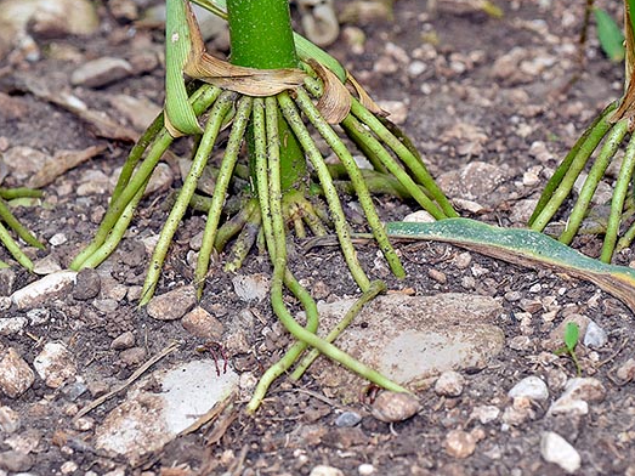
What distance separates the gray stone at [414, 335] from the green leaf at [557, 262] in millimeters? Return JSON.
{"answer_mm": 56}
